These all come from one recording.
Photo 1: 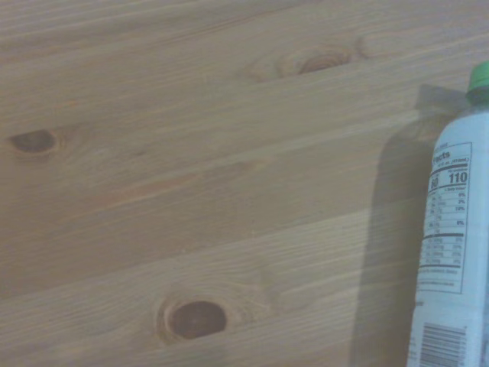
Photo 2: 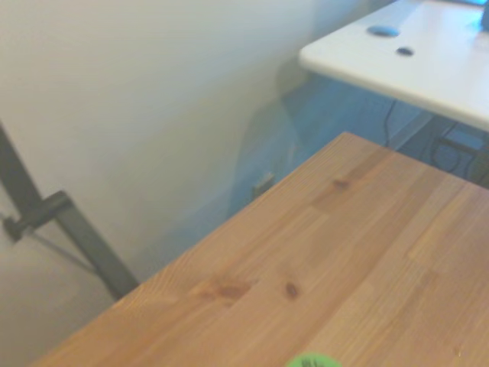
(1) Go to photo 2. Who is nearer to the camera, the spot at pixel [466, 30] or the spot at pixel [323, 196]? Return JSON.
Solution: {"estimate": "spot at pixel [323, 196]"}
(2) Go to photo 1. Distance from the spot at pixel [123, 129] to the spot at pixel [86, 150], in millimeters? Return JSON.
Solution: {"estimate_mm": 26}
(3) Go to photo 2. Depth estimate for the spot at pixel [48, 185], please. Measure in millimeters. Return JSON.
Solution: {"estimate_mm": 699}
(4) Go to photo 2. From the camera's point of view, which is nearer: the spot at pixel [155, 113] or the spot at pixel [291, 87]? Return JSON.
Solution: {"estimate": "spot at pixel [155, 113]"}
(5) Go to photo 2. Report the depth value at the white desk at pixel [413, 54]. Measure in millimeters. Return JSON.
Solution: {"estimate_mm": 923}
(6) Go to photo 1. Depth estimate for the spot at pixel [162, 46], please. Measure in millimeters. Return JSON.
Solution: {"estimate_mm": 311}
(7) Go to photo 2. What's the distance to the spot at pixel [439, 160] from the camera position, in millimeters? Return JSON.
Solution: {"estimate_mm": 1931}
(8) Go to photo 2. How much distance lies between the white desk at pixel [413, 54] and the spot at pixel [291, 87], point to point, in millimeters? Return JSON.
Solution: {"estimate_mm": 303}
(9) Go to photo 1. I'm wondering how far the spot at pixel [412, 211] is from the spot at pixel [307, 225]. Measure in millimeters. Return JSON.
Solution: {"estimate_mm": 66}
